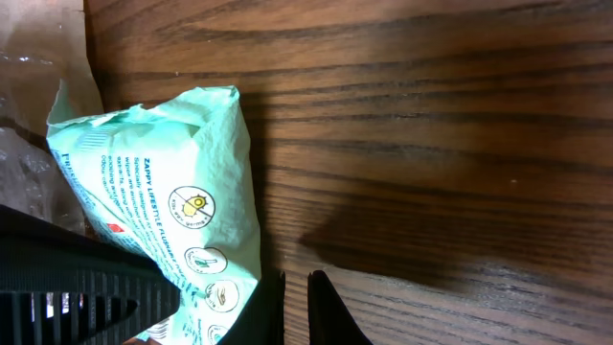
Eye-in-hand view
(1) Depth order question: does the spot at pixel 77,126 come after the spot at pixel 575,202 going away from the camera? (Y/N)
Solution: Y
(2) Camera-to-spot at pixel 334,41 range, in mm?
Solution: From the lens, the spot at pixel 334,41 is about 81 millimetres away.
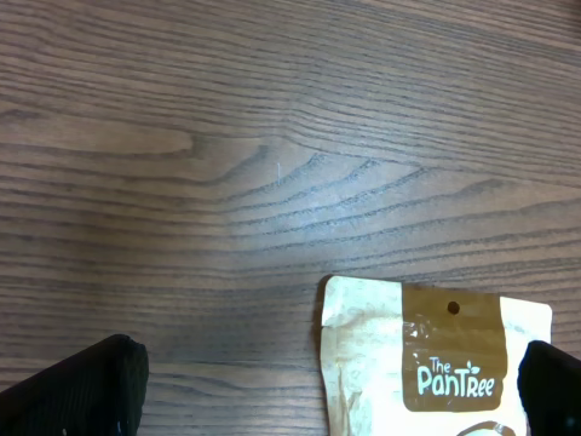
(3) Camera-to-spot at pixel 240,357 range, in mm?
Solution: From the lens, the spot at pixel 240,357 is about 219 millimetres away.
